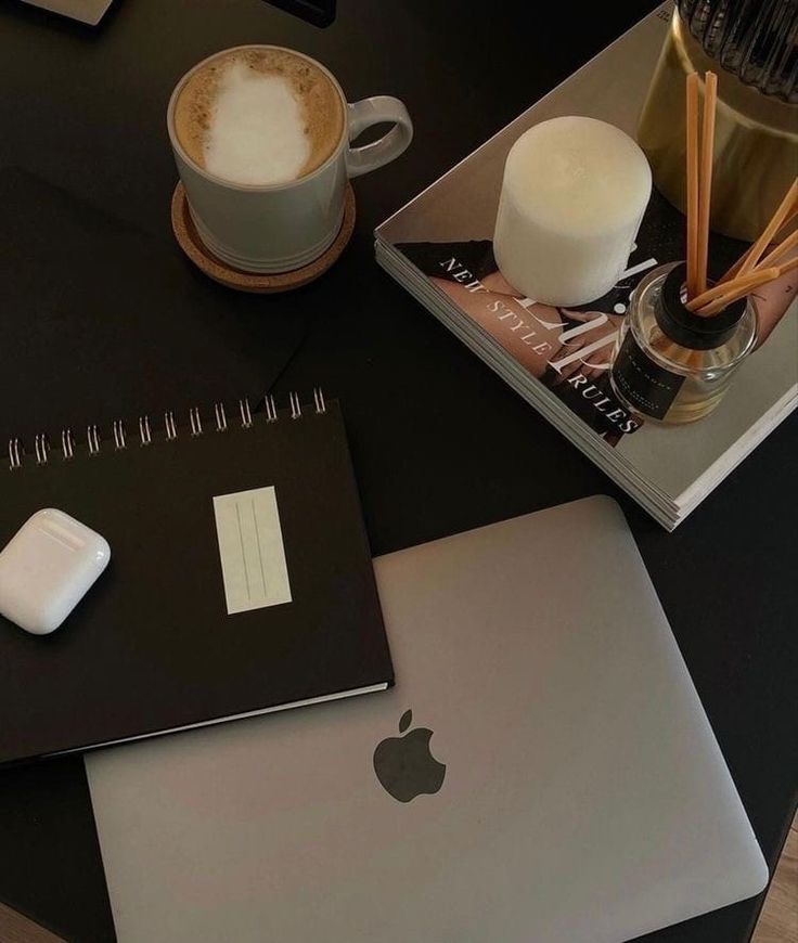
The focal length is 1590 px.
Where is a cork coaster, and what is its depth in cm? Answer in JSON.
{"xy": [252, 278], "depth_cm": 79.3}
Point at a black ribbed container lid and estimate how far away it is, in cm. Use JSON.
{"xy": [692, 322], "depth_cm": 69.6}
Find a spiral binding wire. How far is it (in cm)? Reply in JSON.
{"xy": [167, 428], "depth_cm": 76.5}
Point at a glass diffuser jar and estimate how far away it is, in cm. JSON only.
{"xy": [678, 350], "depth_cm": 72.5}
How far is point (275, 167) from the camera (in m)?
0.74
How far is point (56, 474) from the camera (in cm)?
75.0
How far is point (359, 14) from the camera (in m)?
0.89
